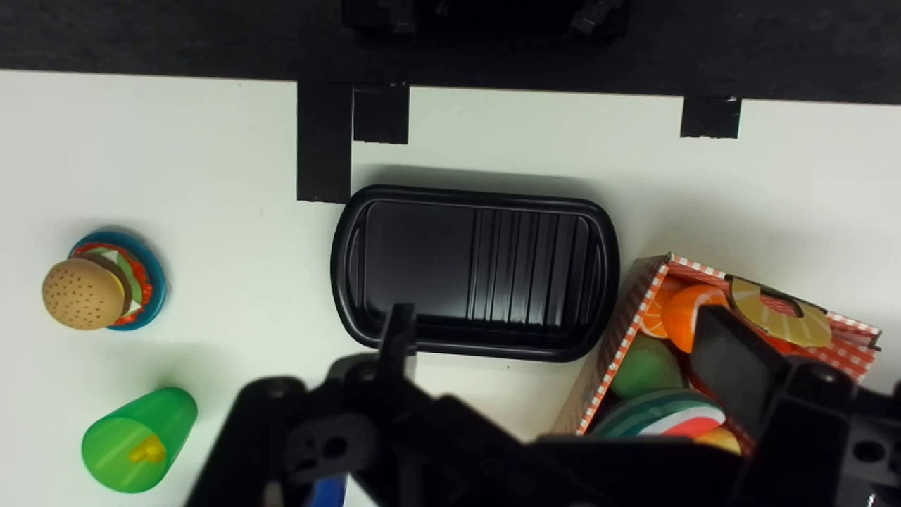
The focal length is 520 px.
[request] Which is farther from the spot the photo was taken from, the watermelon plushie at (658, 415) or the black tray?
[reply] the black tray
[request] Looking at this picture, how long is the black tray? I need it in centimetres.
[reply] I'd say 26.0 cm.
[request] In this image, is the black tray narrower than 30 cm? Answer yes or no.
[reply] yes
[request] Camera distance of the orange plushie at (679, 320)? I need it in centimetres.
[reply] I'd say 40.3 cm.
